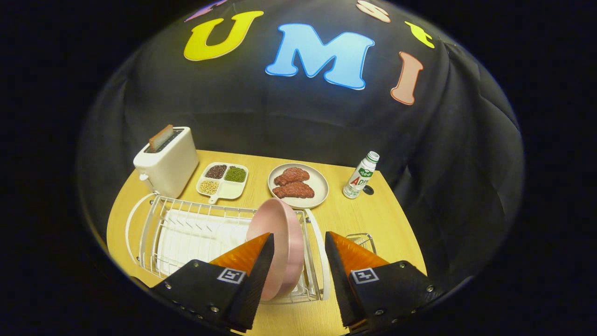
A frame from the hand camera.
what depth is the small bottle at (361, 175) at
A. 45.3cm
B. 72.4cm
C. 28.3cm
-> A
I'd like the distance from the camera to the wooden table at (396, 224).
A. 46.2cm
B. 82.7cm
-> A
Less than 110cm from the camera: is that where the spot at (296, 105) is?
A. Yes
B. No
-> A
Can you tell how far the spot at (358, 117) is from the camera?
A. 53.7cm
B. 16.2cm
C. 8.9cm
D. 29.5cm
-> A
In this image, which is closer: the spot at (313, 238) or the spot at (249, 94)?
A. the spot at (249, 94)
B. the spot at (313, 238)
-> B
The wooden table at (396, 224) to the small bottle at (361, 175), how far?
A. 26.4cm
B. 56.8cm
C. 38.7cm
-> A
